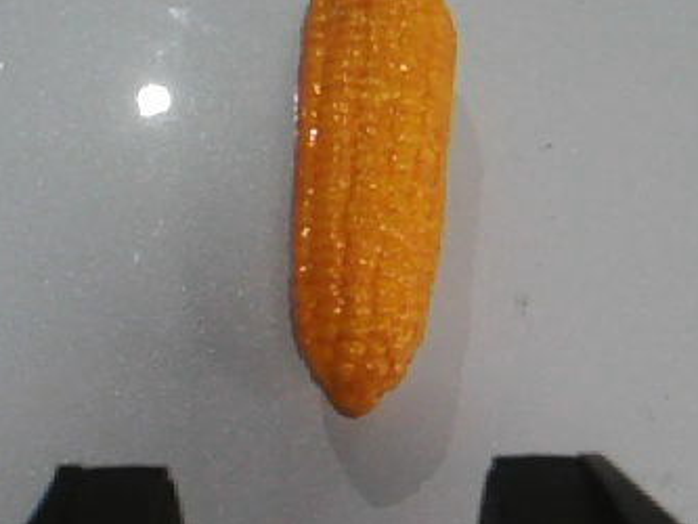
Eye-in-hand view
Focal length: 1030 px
The camera depth at the spot at pixel x=577, y=151 is 12.7 inches.
Going straight from the spot at pixel x=227, y=110 to the spot at pixel x=680, y=437 covers 6.6 inches.
The range from the camera to the spot at pixel x=260, y=346 is 11.8 inches.
The camera sees the spot at pixel x=252, y=162 at a depth of 12.7 inches.
Looking at the spot at pixel x=680, y=437 and the spot at pixel x=577, y=9, the camera sits closer to the spot at pixel x=680, y=437.
Measured point to point, the spot at pixel x=76, y=244 and the spot at pixel x=577, y=9 are 7.0 inches apart.
